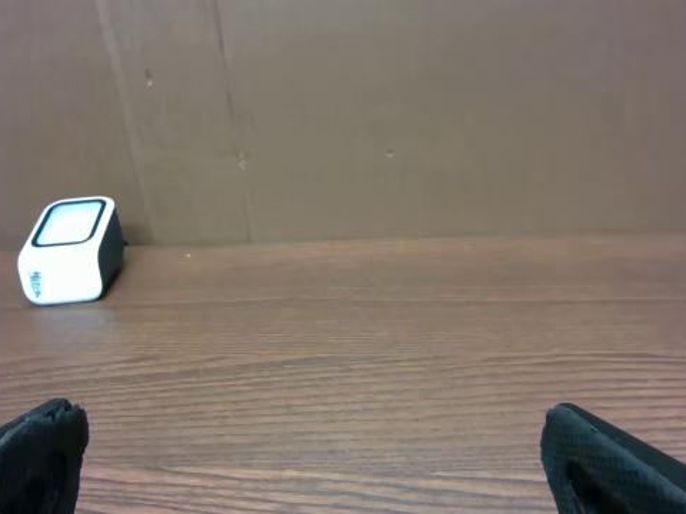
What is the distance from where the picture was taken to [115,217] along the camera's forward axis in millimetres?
562

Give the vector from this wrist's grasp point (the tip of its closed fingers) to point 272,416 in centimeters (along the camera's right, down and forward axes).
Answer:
(-4.9, 8.5, 25.0)

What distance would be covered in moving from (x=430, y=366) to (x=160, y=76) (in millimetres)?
462

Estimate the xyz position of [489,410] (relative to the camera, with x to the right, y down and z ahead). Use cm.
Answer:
(10.6, 11.1, 34.0)

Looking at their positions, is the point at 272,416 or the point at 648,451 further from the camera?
the point at 272,416

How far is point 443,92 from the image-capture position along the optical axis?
1.800 ft

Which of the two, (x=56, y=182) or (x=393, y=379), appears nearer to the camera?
(x=393, y=379)

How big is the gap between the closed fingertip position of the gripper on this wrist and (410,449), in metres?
0.242

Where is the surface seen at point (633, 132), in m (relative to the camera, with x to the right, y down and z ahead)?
(0.343, -0.148, 0.558)

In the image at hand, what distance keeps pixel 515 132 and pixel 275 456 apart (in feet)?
1.499

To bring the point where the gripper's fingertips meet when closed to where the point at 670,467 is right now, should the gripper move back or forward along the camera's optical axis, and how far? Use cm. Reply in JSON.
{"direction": "back", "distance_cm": 2.7}

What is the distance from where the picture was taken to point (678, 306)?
17.54 inches

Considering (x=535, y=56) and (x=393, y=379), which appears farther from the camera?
(x=535, y=56)

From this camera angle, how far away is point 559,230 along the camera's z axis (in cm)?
61.5

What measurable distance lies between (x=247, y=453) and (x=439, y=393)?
14.9 cm

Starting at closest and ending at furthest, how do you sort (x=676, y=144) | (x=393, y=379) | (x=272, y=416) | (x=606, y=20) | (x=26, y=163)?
(x=272, y=416), (x=393, y=379), (x=606, y=20), (x=676, y=144), (x=26, y=163)

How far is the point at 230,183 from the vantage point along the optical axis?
2.001 feet

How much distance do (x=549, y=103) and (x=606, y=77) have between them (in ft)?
0.212

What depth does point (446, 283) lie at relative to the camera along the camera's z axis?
0.508 metres

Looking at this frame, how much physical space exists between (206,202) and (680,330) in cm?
54.2

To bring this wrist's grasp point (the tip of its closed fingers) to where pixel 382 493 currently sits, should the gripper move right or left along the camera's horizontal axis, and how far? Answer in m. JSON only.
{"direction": "right", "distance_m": 0.028}

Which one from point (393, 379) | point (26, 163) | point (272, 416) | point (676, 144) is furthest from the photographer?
point (26, 163)

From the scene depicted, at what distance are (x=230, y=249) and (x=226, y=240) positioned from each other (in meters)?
0.029

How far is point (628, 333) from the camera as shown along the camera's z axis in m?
0.413

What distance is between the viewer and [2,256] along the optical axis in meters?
0.651

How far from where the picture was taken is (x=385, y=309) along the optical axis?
470 millimetres

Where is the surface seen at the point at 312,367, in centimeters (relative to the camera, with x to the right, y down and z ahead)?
(-2.7, 9.4, 39.4)
